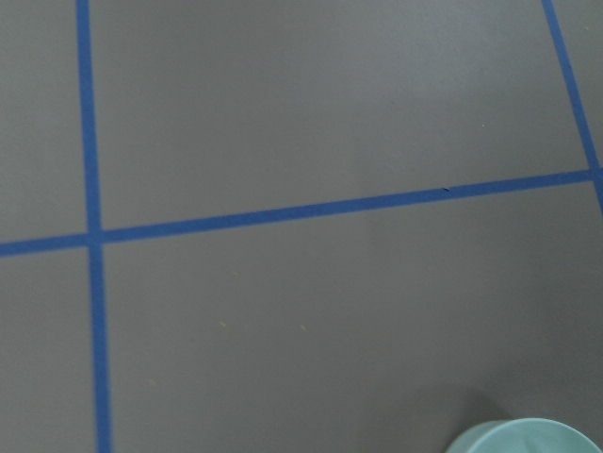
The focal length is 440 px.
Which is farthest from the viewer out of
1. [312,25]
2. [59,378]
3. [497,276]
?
[312,25]

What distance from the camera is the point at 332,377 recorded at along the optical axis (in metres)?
0.315

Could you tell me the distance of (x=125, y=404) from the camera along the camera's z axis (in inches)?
11.71

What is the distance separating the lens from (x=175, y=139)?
335 millimetres

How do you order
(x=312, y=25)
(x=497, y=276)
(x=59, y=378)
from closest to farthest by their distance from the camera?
(x=59, y=378) < (x=497, y=276) < (x=312, y=25)

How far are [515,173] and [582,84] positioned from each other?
10.9cm

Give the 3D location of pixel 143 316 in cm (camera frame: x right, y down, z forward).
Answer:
(-11.2, 6.2, 30.9)

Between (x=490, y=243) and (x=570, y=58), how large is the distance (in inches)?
7.40

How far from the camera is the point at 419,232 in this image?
34.2 centimetres

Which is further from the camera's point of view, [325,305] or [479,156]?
[479,156]

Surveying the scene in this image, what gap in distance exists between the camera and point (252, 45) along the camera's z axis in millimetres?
356

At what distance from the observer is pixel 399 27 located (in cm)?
37.3

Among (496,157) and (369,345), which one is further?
(496,157)

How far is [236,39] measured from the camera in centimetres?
35.6

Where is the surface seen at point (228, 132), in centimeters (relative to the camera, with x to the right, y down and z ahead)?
(-5.7, -7.4, 34.0)

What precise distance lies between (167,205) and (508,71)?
0.306 meters

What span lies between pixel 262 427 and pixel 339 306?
10.0cm

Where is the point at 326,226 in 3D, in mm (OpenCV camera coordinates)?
(19, -2, 335)

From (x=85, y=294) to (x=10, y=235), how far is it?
0.225 feet

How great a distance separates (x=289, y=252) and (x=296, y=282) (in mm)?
23

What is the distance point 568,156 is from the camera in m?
0.367

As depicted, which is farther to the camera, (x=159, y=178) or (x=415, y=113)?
(x=415, y=113)

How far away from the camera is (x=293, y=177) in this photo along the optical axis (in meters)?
0.339
